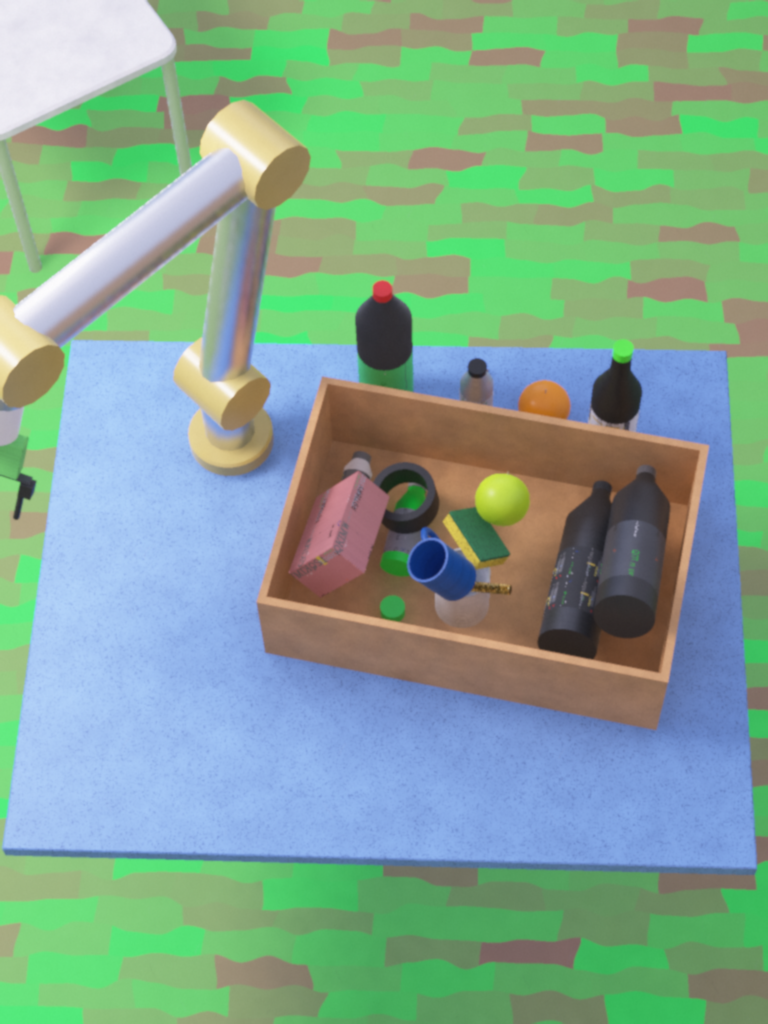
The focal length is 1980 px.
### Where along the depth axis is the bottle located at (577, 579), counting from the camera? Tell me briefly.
291 cm or so.

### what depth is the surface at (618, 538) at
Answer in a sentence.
The camera is 288 cm from the surface at (618, 538).

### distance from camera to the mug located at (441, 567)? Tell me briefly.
About 294 cm from the camera.

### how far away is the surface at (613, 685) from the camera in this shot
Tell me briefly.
Roughly 284 cm.

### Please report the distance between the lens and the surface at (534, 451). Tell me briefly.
309 cm from the camera.

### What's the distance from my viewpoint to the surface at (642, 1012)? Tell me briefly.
Approximately 345 cm.

